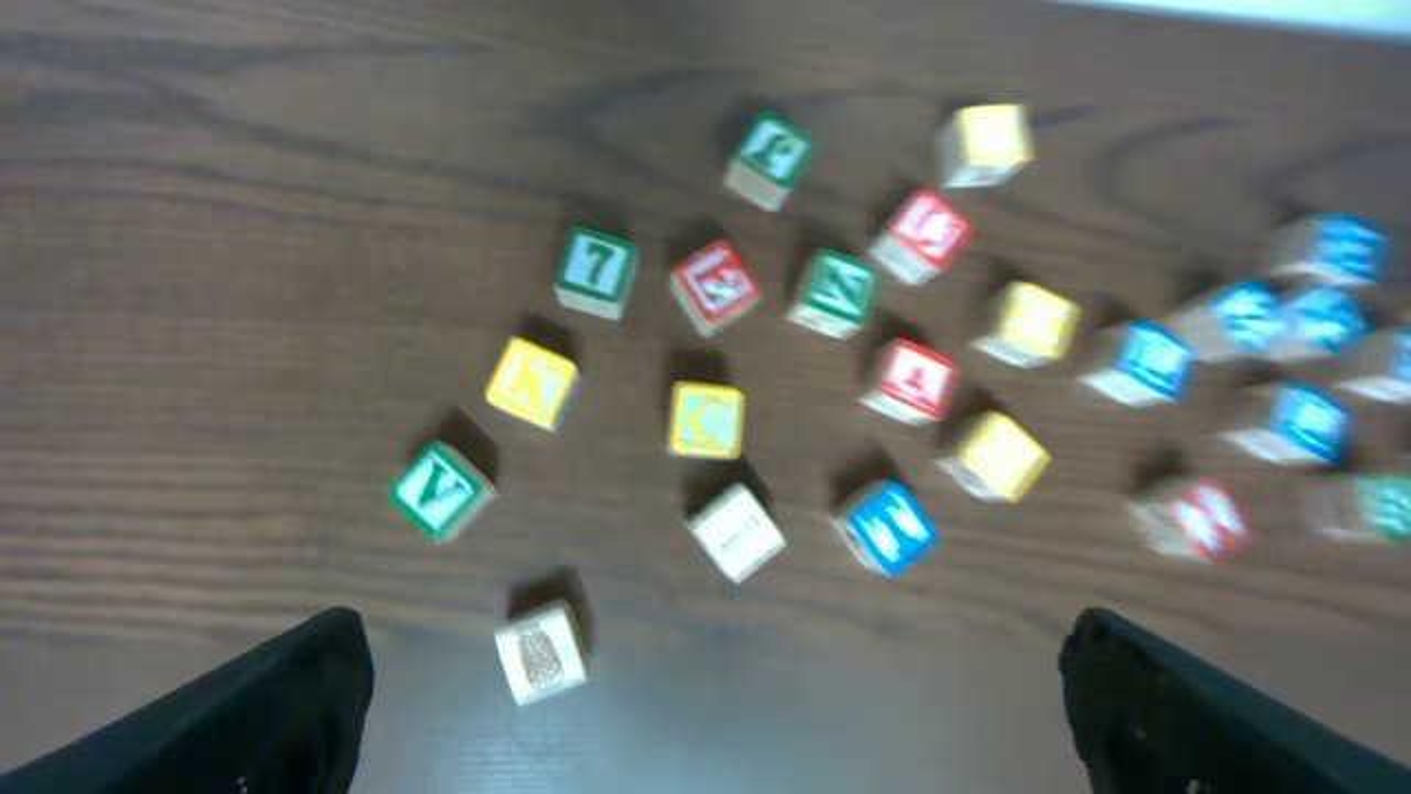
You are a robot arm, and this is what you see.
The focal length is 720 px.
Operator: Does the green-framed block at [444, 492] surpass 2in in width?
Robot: nope
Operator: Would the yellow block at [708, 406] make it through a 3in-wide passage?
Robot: yep
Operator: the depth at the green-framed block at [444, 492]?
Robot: 11.8in
